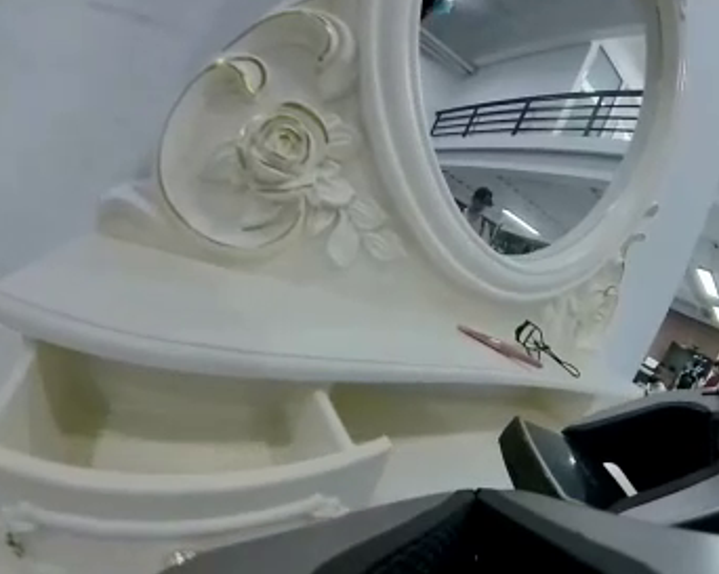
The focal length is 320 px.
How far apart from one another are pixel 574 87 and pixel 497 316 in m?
5.071

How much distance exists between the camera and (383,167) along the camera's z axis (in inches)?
10.49

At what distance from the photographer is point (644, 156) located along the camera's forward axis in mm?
377

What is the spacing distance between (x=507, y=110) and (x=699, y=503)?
228.35 inches

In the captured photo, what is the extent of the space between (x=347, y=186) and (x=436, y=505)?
0.802 ft

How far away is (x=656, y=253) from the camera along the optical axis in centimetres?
45.9

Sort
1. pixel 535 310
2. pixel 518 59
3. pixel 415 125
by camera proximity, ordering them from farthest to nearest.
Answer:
pixel 518 59, pixel 535 310, pixel 415 125

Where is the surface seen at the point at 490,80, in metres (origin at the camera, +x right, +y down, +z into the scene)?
(1.949, -3.640, 4.807)

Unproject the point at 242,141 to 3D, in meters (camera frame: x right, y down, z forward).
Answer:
(-0.083, -0.098, 0.224)

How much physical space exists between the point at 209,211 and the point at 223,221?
0.013m

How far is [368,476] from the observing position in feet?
0.420

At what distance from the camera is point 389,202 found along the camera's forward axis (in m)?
0.282

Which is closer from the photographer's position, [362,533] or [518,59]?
[362,533]

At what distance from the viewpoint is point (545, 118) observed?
3999 millimetres

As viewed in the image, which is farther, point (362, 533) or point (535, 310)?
point (535, 310)

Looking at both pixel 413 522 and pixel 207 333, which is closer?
pixel 413 522

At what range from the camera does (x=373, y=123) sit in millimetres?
251

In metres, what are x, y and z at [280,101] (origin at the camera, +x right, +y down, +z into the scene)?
(-0.063, -0.134, 0.234)

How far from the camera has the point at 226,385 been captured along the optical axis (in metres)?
0.163

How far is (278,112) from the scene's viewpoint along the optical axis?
23.1 cm

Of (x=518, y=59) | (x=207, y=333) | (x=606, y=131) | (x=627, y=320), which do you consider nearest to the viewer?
(x=207, y=333)

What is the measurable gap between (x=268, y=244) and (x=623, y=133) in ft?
15.143

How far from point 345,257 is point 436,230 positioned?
0.282 feet
